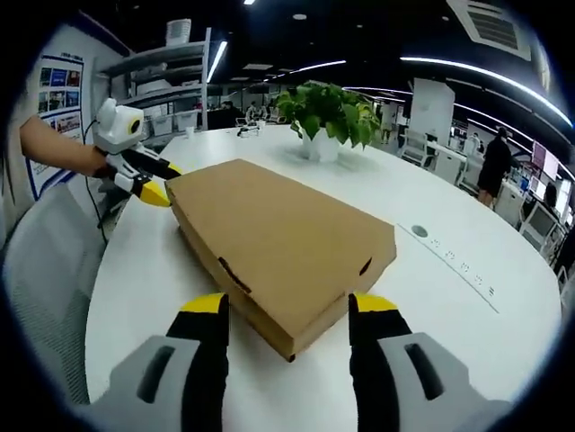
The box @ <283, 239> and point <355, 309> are 82 millimeters apart.
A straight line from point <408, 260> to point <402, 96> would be 6329 millimeters long.
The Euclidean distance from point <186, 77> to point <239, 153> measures 3542 millimeters.
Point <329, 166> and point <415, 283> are 479 millimeters apart.
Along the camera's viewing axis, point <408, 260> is 255 millimeters out.
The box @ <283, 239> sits 151 millimeters from the camera.
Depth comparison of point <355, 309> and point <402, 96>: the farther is point <402, 96>.
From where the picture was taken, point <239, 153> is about 732 millimeters away.
